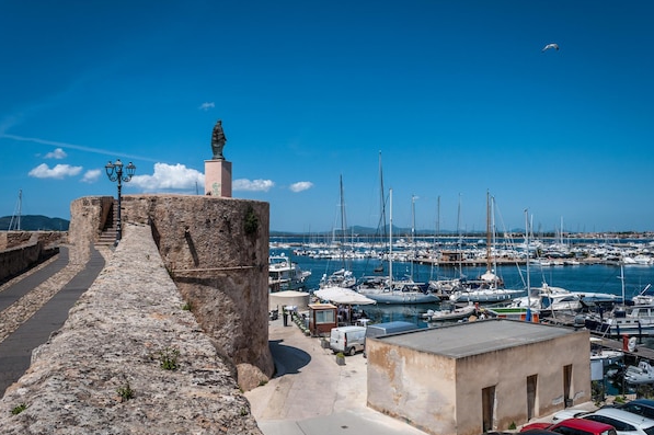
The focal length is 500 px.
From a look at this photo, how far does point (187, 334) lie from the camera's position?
4.55m

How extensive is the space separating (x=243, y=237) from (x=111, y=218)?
21.5 feet

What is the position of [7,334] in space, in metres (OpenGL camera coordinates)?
(-4.03, -1.48, -6.32)

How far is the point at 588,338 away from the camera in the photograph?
17816mm

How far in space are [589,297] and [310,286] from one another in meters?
37.8

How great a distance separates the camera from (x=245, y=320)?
17238 millimetres

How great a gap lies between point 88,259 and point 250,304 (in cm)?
540

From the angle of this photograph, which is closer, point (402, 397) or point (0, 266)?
point (0, 266)

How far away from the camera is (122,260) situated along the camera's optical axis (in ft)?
29.0

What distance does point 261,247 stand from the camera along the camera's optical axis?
17910 millimetres

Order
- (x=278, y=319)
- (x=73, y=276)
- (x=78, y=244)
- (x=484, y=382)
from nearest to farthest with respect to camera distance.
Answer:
1. (x=73, y=276)
2. (x=484, y=382)
3. (x=78, y=244)
4. (x=278, y=319)

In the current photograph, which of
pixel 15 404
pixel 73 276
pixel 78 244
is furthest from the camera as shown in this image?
pixel 78 244

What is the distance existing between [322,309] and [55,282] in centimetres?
1937

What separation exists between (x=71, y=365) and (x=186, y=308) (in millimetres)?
2770

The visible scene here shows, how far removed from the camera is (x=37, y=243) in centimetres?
1681

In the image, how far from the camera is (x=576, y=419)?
12837 mm

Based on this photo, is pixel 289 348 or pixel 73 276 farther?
pixel 289 348

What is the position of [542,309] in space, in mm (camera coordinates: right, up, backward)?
(18478, -7888, -42692)

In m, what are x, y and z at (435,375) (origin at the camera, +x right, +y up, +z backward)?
(3.10, -4.51, -14.27)

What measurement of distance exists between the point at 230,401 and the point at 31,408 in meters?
1.07

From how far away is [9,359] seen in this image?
5111 mm

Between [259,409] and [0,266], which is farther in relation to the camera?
[259,409]

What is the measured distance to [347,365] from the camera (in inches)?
880
